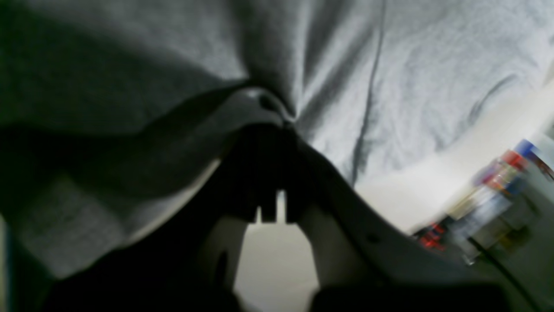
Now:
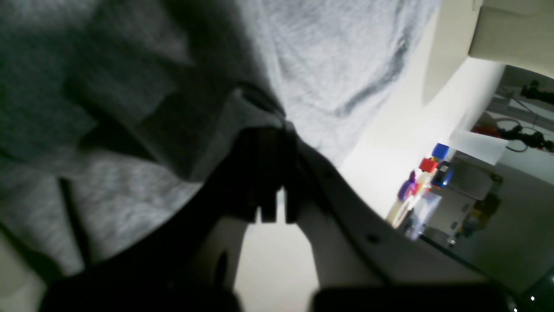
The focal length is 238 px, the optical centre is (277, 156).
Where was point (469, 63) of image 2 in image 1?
out of view
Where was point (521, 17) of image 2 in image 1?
out of view
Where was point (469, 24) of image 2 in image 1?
out of view
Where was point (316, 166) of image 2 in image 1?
on the gripper
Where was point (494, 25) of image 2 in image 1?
out of view
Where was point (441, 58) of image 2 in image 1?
out of view
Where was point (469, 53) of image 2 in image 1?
out of view
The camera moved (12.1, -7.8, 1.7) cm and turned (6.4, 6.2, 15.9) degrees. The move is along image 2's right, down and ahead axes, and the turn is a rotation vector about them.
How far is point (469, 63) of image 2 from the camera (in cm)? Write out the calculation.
Match in image 1: out of view, so can't triangulate
Estimated depth: about 55.4 cm
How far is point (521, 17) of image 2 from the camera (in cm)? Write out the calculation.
Match in image 1: out of view, so can't triangulate
Estimated depth: about 42.1 cm
